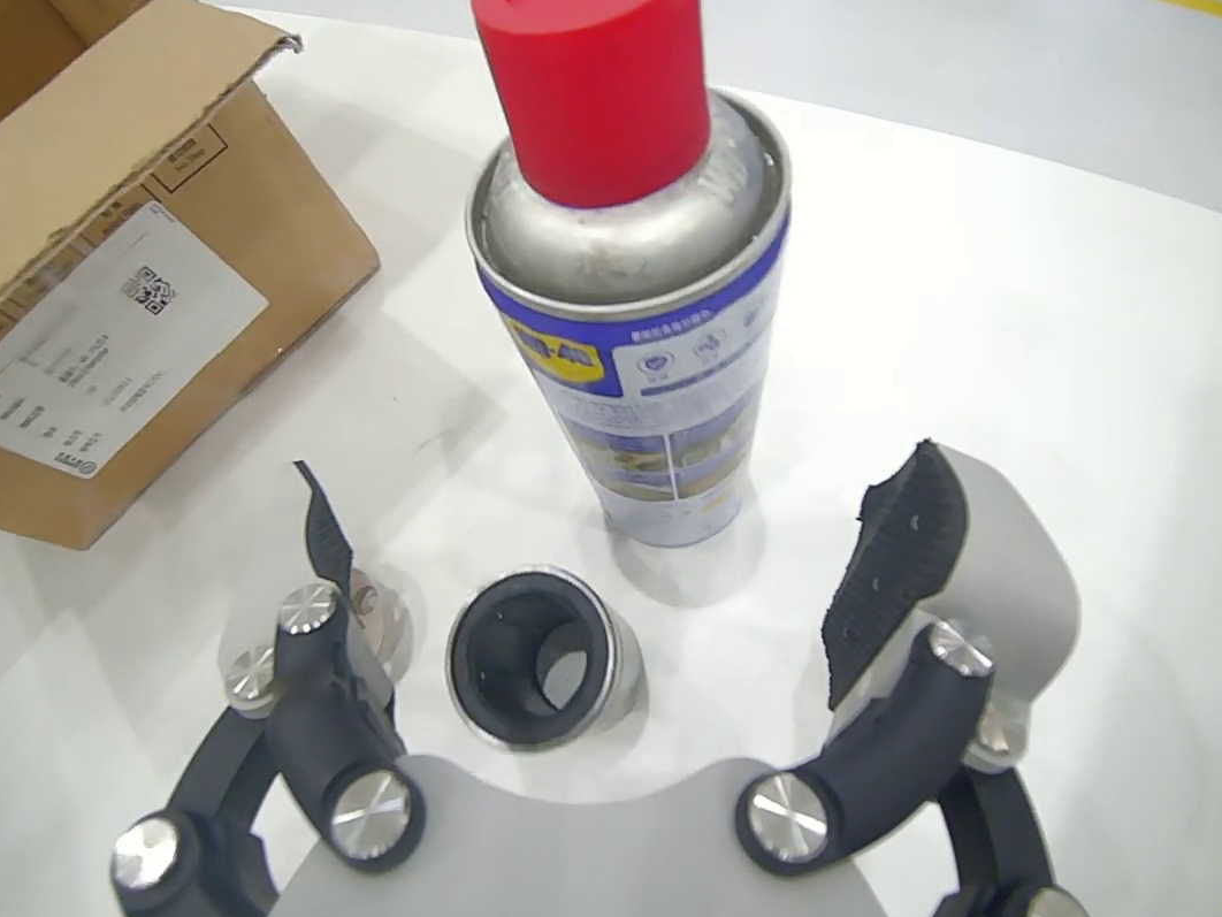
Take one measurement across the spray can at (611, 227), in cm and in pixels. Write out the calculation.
Actual size ≈ 6.1 cm
Endpoints: (467, 224), (785, 232)
Apparent size = √((785 - 467)² + (232 - 224)²) = 318 px
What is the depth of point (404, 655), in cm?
23.5
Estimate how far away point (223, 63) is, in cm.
14.2
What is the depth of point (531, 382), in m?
0.281
